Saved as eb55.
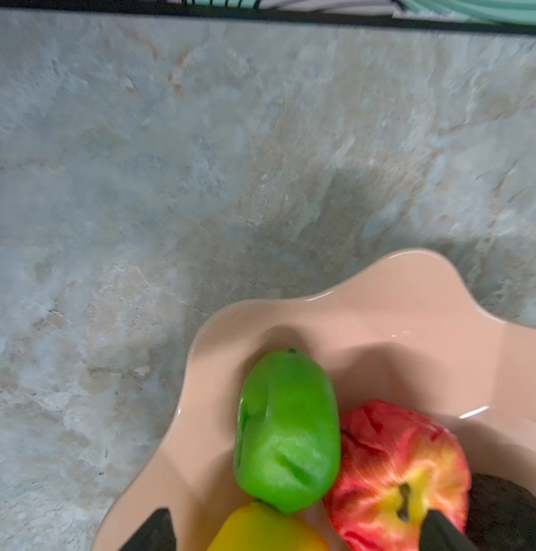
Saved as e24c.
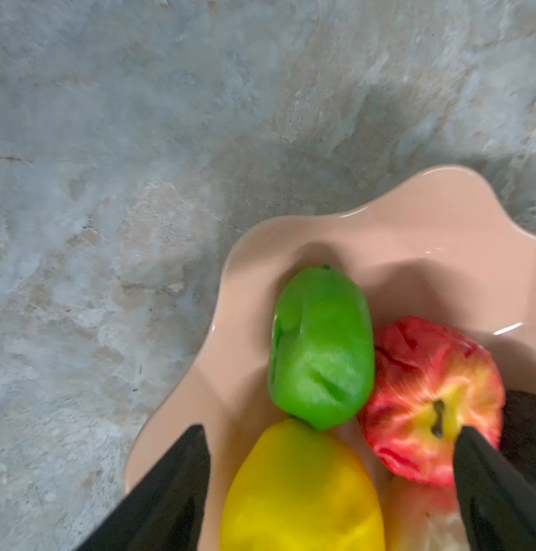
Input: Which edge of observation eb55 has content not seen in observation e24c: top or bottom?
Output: Top
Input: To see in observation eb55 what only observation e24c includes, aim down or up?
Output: Down
